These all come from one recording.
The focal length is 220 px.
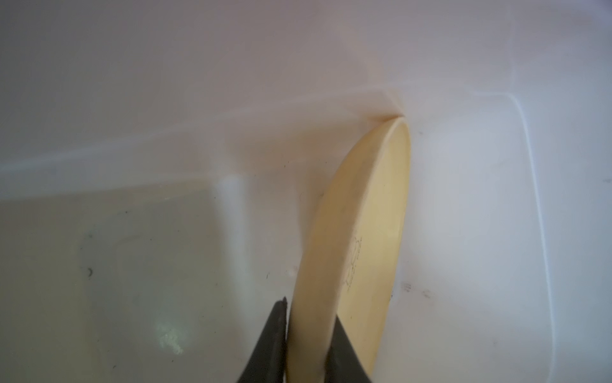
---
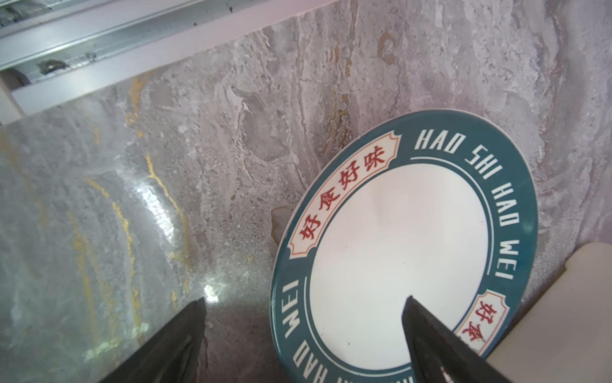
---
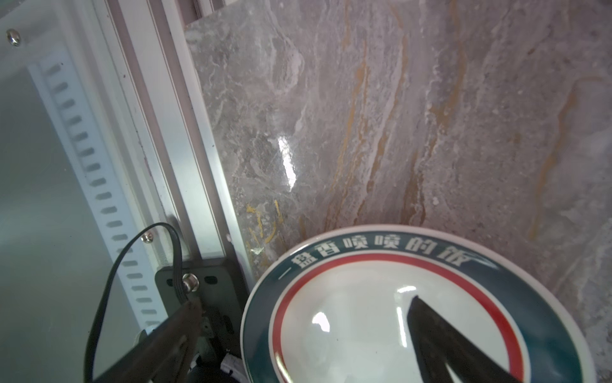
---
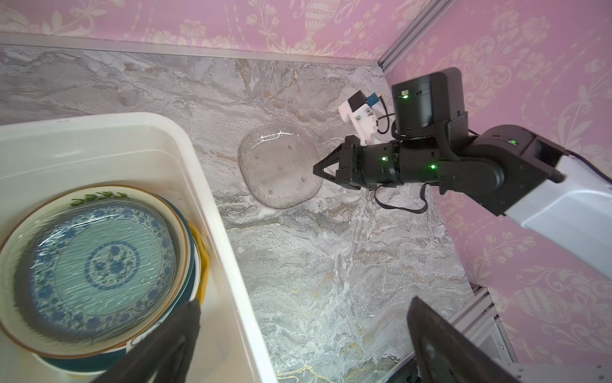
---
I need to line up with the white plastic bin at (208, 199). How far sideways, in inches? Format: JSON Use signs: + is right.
{"right_in": -3.8}

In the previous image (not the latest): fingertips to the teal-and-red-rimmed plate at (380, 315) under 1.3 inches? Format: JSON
{"value": false}

